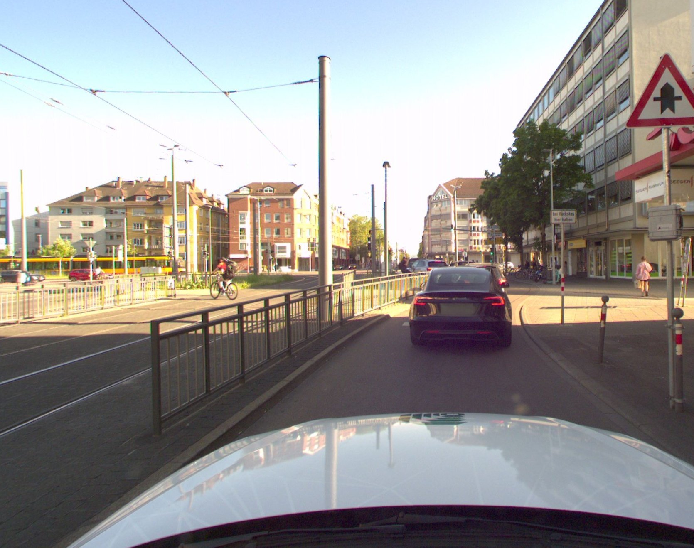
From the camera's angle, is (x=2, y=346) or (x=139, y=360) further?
(x=2, y=346)

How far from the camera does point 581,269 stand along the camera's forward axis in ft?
106

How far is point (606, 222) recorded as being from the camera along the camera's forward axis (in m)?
26.1

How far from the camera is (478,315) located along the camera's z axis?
639 cm

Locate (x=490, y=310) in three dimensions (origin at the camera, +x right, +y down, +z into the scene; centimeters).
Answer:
(242, 62, 639)

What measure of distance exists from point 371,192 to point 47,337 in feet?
63.6

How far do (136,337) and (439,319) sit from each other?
20.1ft

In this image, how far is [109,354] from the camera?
24.6 feet

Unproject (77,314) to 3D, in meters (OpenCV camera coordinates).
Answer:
(-7.56, 1.13, 13.70)

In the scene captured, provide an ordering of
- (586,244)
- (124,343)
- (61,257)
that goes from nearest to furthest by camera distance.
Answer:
(124,343)
(586,244)
(61,257)

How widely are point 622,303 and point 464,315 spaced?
9468mm

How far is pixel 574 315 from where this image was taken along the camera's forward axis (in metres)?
9.89

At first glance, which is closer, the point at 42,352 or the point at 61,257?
the point at 42,352

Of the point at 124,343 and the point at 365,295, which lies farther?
the point at 365,295

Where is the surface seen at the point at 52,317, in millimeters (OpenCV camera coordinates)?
(-7837, 1158, 13111)

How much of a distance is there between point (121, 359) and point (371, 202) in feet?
67.7

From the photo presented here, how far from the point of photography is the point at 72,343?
8684mm

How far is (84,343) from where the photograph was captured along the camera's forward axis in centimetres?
852

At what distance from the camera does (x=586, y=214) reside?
29279 mm

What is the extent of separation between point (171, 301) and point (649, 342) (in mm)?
16590

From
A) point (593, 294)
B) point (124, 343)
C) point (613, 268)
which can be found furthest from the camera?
point (613, 268)

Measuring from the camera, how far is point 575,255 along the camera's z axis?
32541 mm

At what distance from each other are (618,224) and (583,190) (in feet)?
21.2
